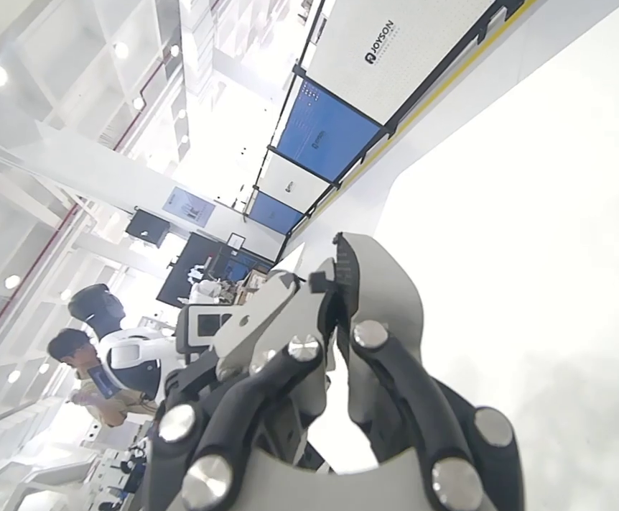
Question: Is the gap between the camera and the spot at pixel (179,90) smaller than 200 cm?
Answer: no

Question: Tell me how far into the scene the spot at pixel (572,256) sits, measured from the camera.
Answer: 25 cm

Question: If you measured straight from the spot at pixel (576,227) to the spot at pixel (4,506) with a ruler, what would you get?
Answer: 658 cm

